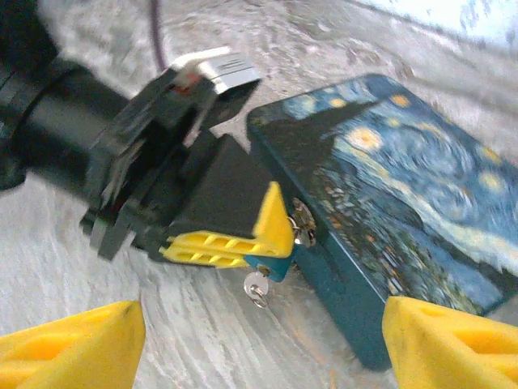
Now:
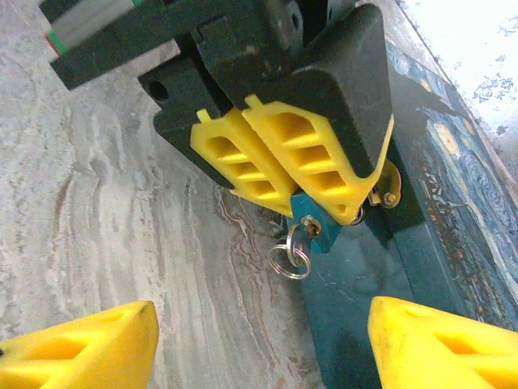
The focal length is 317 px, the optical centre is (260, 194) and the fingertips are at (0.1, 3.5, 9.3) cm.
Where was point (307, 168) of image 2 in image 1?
[227, 246]
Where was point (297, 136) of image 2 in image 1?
[206, 238]
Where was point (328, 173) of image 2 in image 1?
[240, 243]
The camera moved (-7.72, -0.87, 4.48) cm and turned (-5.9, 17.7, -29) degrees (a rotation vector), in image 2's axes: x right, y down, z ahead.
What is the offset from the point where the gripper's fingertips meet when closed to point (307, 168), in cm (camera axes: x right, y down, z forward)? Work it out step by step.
Same point in image 1: (227, 246)
Lens distortion: small
Corrected for the turn = (227, 246) rotated by (5.9, -17.7, 29) degrees = (111, 167)
Parallax in x = 111 - 307 = -196 px
Pixels from centre = 111 - 260 = -149 px
Depth = (focal length * move right - pixels from centre * move ahead) / parallax = (317 * (-7.72) - (-149) * 4.48) / (-196) = (-2447.24 - (-667.52)) / (-196) = -1779.72 / (-196) = 9.1 cm
Right of the camera = (x - centre x) * depth / focal length = (307 - 260) * 9.1 / 317 = 1.3 cm
Down from the camera = (y - centre y) * depth / focal length = (168 - 194) * 9.1 / 317 = -0.7 cm
From the fingertips = (right, down, depth) - fingertips = (1.3, -0.7, 9.1) - (0.1, 3.5, 9.3) = (1.2, -4.2, -0.2) cm
Is that point where the fingertips would close? no
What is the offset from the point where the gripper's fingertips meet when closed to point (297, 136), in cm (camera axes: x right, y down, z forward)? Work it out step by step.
Same point in image 1: (206, 238)
Lens distortion: small
Corrected for the turn = (206, 238) rotated by (5.9, -17.7, 29) degrees = (92, 148)
Parallax in x = 92 - 297 = -205 px
Pixels from centre = 92 - 260 = -168 px
Depth = (focal length * move right - pixels from centre * move ahead) / parallax = (317 * (-7.72) - (-168) * 4.48) / (-205) = (-2447.24 - (-752.64)) / (-205) = -1694.6 / (-205) = 8.3 cm
Right of the camera = (x - centre x) * depth / focal length = (297 - 260) * 8.3 / 317 = 1.0 cm
Down from the camera = (y - centre y) * depth / focal length = (136 - 194) * 8.3 / 317 = -1.5 cm
From the fingertips = (right, down, depth) - fingertips = (1.0, -1.5, 8.3) - (0.1, 3.5, 9.3) = (0.9, -5.0, -1.0) cm
Is that point where the fingertips would close? no
